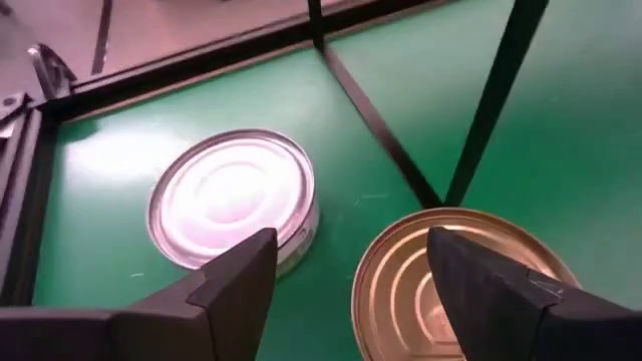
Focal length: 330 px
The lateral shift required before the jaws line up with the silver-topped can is 5.4 cm to the left.
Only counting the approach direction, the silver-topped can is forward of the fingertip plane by 5.0 cm.
